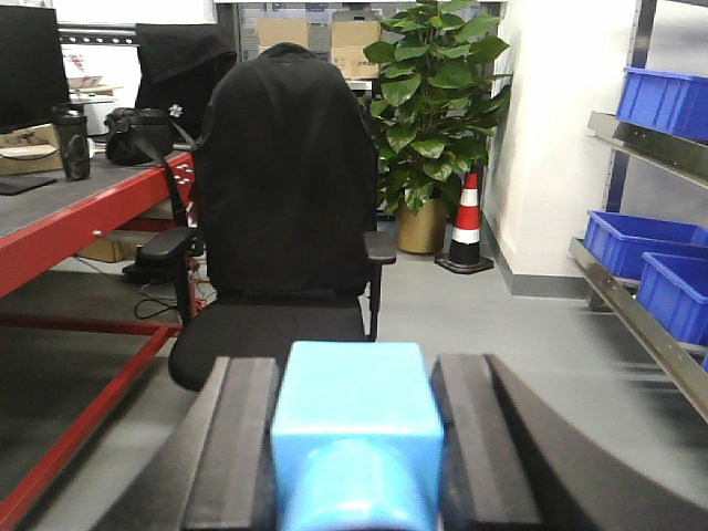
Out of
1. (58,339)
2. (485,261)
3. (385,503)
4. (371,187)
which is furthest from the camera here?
(485,261)

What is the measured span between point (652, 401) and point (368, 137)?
136.7 centimetres

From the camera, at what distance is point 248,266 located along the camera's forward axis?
1561 mm

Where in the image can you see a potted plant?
[438, 100]

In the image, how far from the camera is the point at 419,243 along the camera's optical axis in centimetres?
309.1

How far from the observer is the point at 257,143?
152.3 cm

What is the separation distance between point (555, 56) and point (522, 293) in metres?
1.059

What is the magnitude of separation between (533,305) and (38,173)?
201.6 cm

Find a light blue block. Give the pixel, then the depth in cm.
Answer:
[354,426], 8.6 cm

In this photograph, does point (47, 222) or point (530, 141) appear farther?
point (530, 141)

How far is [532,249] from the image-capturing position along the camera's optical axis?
8.164 ft

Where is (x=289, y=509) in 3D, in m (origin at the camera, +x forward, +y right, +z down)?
(0.082, -0.010, 0.039)

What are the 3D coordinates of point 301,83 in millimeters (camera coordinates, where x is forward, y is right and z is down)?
(1481, -139, -446)

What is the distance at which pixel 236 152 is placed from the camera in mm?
1495

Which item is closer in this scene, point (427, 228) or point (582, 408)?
point (582, 408)

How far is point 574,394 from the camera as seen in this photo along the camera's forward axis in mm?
1915

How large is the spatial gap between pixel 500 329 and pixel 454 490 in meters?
2.299

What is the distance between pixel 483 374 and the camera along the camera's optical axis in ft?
0.323

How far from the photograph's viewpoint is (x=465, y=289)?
2.666 m
